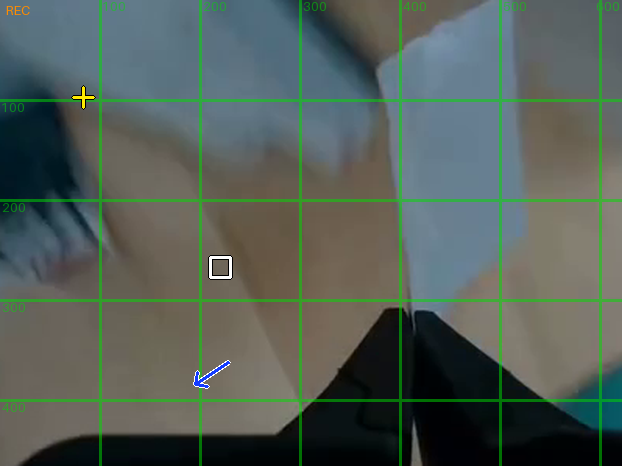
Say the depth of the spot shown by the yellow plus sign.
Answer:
around 0.247 metres
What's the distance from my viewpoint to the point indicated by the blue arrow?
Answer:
around 0.249 metres
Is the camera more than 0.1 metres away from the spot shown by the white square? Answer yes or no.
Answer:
yes
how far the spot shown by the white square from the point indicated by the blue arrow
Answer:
around 0.058 metres
